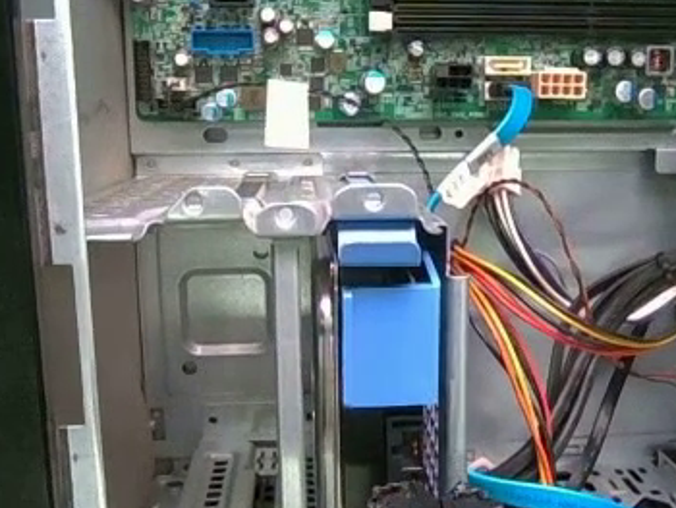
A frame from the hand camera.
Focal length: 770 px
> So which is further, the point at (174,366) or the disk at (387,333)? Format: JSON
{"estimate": "point at (174,366)"}
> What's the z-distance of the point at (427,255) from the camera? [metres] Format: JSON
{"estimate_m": 0.171}
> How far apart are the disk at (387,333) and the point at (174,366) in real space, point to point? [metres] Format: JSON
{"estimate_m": 0.182}
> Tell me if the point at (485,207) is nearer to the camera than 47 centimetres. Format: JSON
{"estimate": true}
